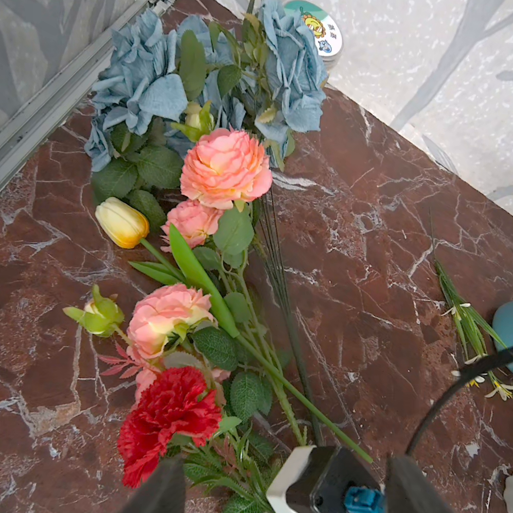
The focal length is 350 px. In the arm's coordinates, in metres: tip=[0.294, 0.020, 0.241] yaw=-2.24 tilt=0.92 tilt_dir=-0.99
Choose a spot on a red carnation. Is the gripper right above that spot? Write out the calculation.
Red carnation: at (169, 415)
Spot straight below the gripper: (196, 449)
Gap right in the image ≈ -0.019 m
Gap up in the image ≈ 0.019 m
Image right, in the arm's axes = (cos(yaw), sin(yaw)) = (cos(-2.24), sin(-2.24)) = (-0.620, -0.784)
Image up, in the arm's axes = (-sin(yaw), cos(yaw)) = (0.784, -0.620)
Move = gap right * image right + gap up * image up = -0.019 * (-0.620, -0.784) + 0.019 * (0.784, -0.620) = (0.027, 0.003) m
Target = tip + move = (0.294, 0.020) + (0.027, 0.003) = (0.321, 0.023) m
Distance to move = sqrt(0.027^2 + 0.003^2) = 0.027 m
Lined up (within 0.02 m)? 0.027 >= 0.02, so no
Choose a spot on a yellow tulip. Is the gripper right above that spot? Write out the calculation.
Yellow tulip: at (121, 222)
Spot straight below the gripper: (196, 449)
Gap right in the image ≈ -0.072 m
Gap up in the image ≈ 0.166 m
Image right, in the arm's axes = (cos(yaw), sin(yaw)) = (cos(-2.24), sin(-2.24)) = (-0.620, -0.784)
Image up, in the arm's axes = (-sin(yaw), cos(yaw)) = (0.784, -0.620)
Move = gap right * image right + gap up * image up = -0.072 * (-0.620, -0.784) + 0.166 * (0.784, -0.620) = (0.175, -0.046) m
Target = tip + move = (0.294, 0.020) + (0.175, -0.046) = (0.469, -0.026) m
Distance to move = sqrt(0.175^2 + (-0.046)^2) = 0.181 m
Lined up (within 0.02 m)? 0.181 >= 0.02, so no
